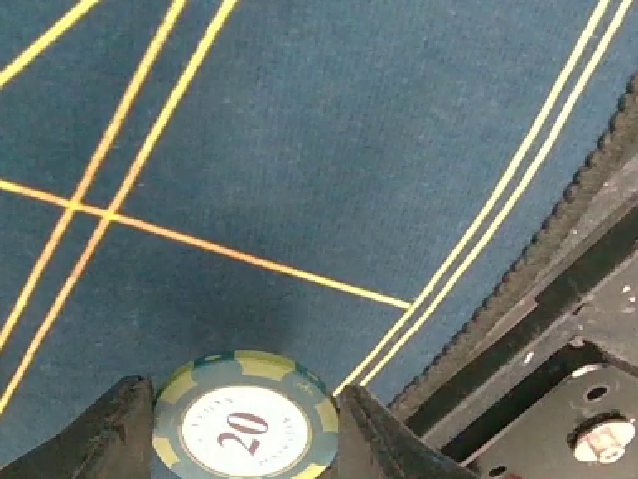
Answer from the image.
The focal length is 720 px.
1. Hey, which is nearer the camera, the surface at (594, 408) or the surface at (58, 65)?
The surface at (58, 65).
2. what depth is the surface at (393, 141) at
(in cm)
14.3 cm.
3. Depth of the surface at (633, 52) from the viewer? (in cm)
14.6 cm.
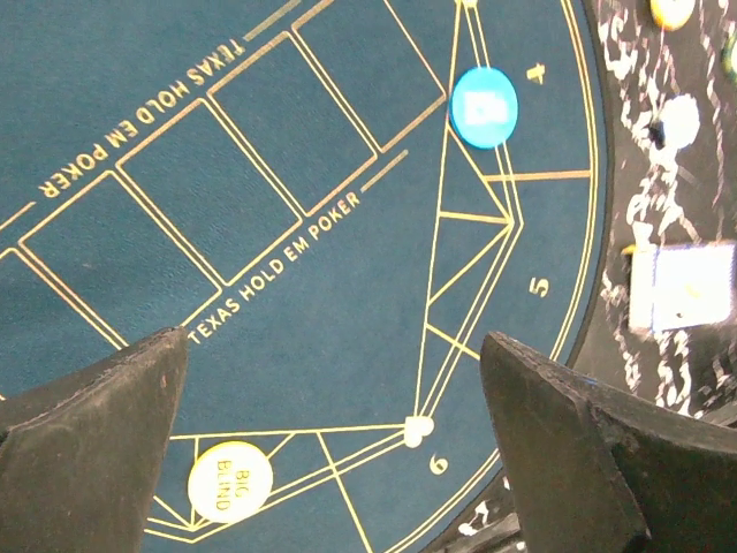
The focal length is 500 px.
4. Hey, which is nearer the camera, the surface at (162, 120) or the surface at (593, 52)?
The surface at (162, 120).
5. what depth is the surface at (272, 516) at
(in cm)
31.4 cm.
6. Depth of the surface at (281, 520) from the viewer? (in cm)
31.7 cm.
